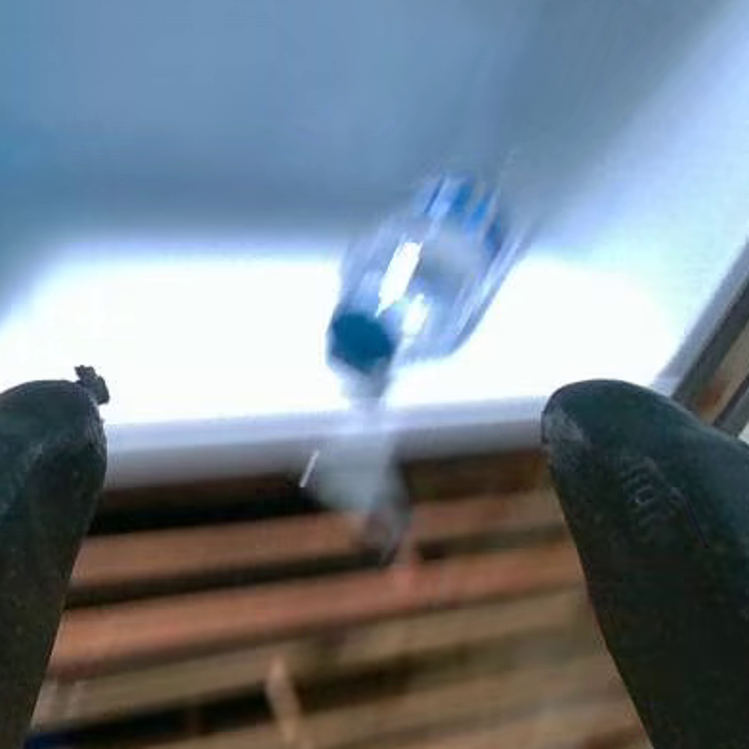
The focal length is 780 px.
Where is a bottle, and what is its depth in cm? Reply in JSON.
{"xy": [419, 278], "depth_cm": 36.0}
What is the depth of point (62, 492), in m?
0.083
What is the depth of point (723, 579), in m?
0.065
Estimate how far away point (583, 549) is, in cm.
9.3
